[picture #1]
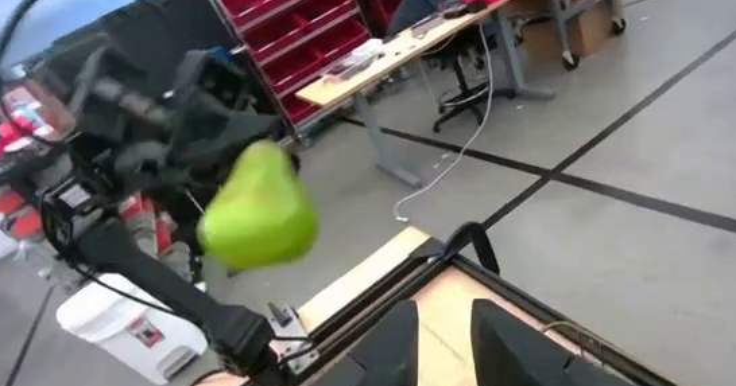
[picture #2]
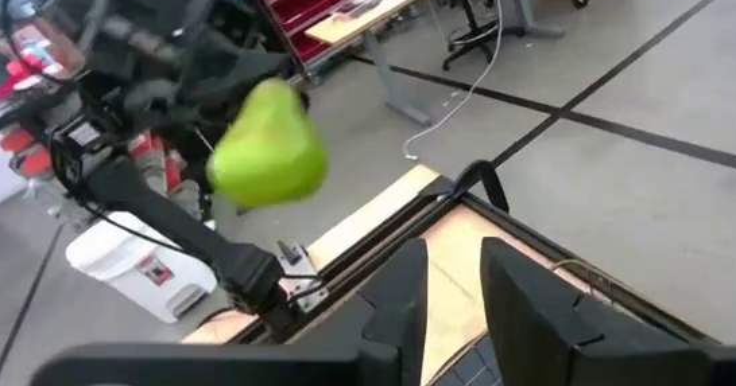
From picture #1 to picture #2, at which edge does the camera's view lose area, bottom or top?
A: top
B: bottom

A: top

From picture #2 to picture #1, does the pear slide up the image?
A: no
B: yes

A: no

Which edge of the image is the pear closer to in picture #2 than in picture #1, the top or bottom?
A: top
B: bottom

A: top

